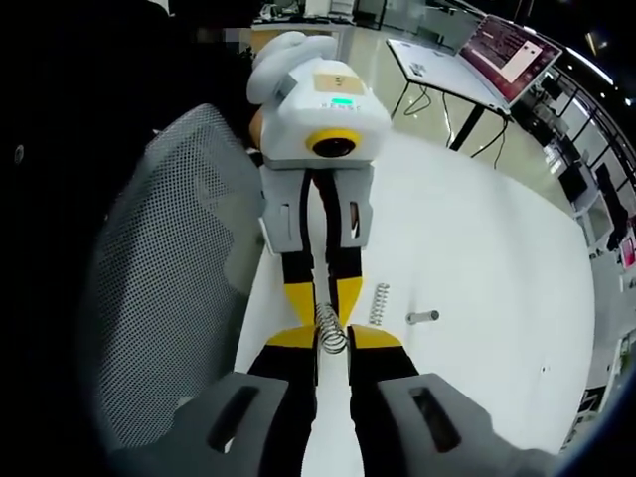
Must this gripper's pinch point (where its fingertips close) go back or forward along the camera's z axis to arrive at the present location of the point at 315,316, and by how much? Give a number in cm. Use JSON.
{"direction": "forward", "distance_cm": 2.4}

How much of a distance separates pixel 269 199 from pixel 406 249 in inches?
8.45

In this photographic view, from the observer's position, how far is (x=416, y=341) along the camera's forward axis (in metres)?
0.23

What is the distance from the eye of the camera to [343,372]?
20.7cm

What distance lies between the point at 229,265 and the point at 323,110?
0.22m

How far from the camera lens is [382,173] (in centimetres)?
34.0

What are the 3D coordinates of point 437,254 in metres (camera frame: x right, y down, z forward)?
(0.166, 0.027, 0.281)

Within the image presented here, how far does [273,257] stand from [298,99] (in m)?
0.21

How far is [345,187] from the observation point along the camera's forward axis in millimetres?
148

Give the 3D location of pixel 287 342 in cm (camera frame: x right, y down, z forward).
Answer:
(-1.8, 5.0, 9.0)

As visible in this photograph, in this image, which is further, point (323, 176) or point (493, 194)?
point (493, 194)

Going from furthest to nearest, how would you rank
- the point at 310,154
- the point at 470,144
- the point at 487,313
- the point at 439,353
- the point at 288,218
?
1. the point at 470,144
2. the point at 487,313
3. the point at 439,353
4. the point at 288,218
5. the point at 310,154

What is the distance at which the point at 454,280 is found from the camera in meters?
0.27

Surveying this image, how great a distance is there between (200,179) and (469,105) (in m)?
2.75

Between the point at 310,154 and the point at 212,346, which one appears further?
the point at 212,346

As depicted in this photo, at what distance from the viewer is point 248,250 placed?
0.27 m

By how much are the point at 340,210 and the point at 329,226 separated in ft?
0.07

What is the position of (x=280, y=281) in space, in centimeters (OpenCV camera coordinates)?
(-5.6, 5.6, 25.2)

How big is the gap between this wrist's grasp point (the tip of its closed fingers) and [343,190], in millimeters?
98

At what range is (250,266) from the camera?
0.28m

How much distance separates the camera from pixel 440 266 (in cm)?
27.3

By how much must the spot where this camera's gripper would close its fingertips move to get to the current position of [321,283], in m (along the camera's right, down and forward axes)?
(-0.009, -0.004, 0.129)

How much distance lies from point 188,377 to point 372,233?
0.993 feet

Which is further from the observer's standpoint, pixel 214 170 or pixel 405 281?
pixel 405 281

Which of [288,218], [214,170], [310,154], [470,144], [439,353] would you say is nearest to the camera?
[310,154]

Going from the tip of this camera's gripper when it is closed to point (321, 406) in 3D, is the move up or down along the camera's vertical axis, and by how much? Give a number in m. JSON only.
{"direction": "down", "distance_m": 0.137}

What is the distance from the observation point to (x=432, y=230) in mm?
299
